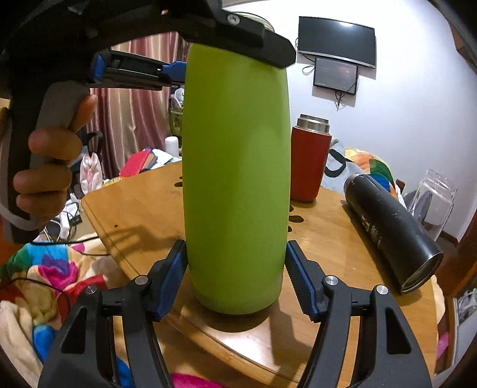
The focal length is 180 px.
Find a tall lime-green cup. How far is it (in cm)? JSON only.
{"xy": [235, 119], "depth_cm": 7.5}
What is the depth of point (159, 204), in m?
0.236
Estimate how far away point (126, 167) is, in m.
0.823
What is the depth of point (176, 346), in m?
0.137
